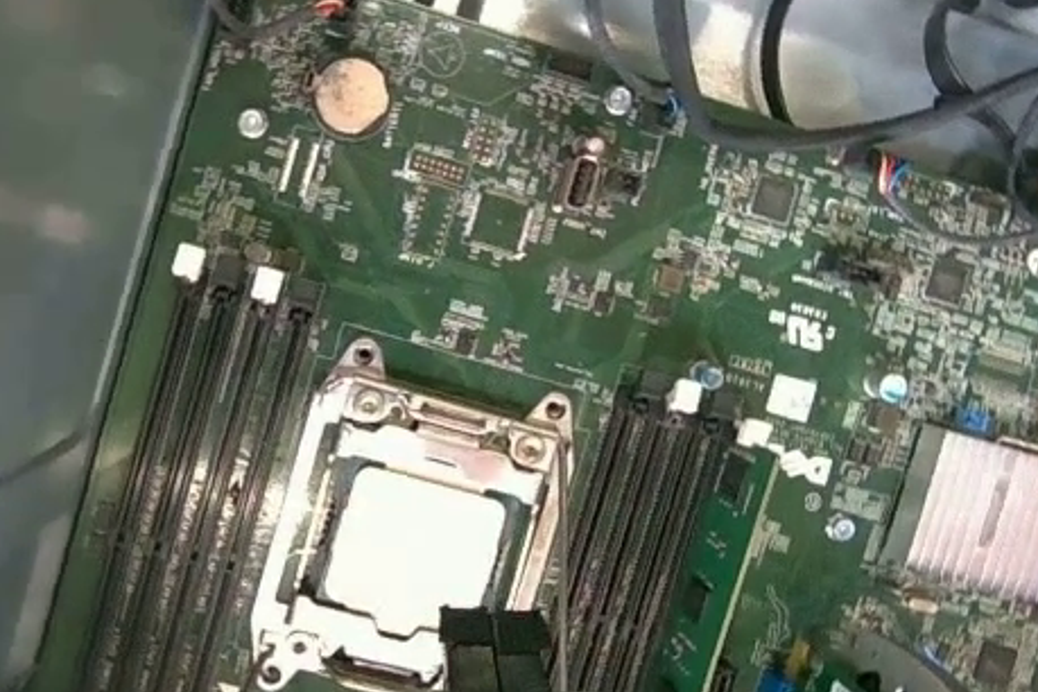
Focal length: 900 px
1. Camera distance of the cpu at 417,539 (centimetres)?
24.8 centimetres
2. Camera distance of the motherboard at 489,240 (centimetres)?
25.4 centimetres
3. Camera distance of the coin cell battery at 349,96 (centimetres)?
24.2 centimetres
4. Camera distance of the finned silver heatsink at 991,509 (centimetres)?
25.6 centimetres
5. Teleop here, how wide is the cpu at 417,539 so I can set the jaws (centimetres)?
4.6 centimetres
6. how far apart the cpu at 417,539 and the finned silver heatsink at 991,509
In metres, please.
0.166 metres
